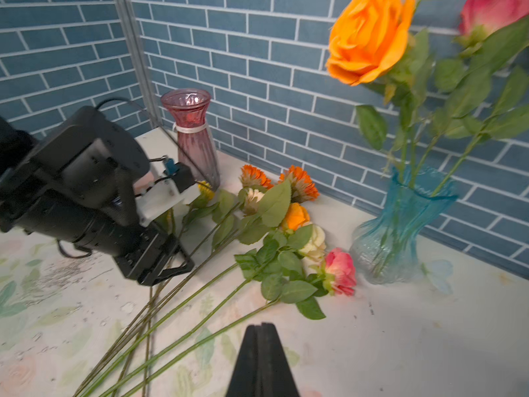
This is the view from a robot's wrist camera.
If the pink rose near x=339, y=282 switched sides relative to the gripper, would it end up on the camera's left?
Yes
To tow the aqua vase near x=383, y=247 further from the centre of the photo, which side of it should the rope be tied to, left or right?
Right
From the viewpoint of someone facing the lens, which side is the green stem near x=235, y=323 on when compared to the aqua vase near x=383, y=247, right or left?
Right
Switching this landscape shot to portrait by rotating it 90 degrees to the left, is the pink rose near x=339, y=282 above or below the green stem near x=235, y=323?
Above
Taking image rows numbered from the bottom, is the row of the aqua vase near x=383, y=247 minus the row of the green stem near x=235, y=323 positive or negative?
Positive
